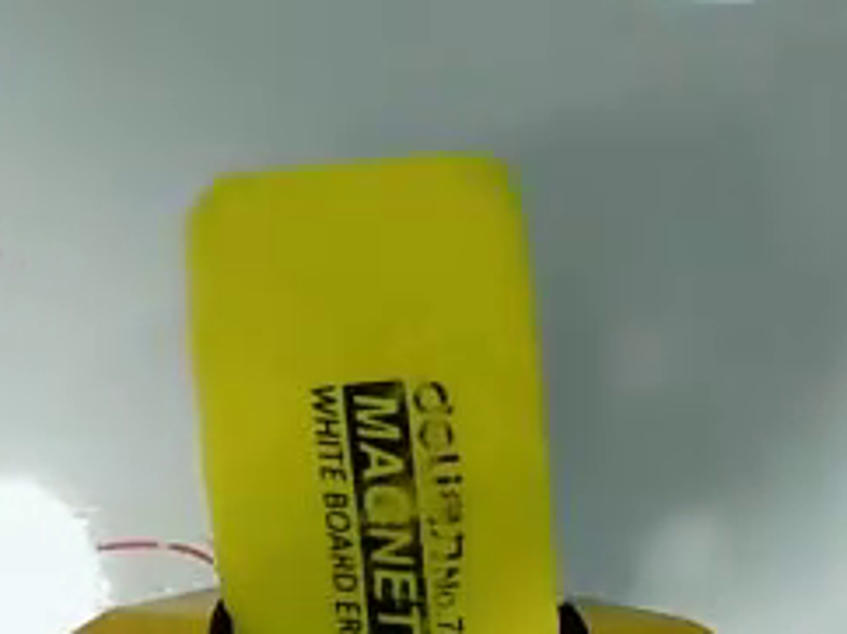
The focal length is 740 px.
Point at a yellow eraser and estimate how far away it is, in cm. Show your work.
Pixel: (362, 320)
Endpoints: (213, 529), (548, 498)
Size in pixels = √((548 − 213)² + (529 − 498)²) = 336 px
Physical size ≈ 4.5 cm
Depth = focal length × physical size / size in pixels = 740 × 4.5 / 336 = 9.9 cm
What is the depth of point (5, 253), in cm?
14.4
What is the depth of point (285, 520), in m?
0.094
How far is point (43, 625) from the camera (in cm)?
14.0
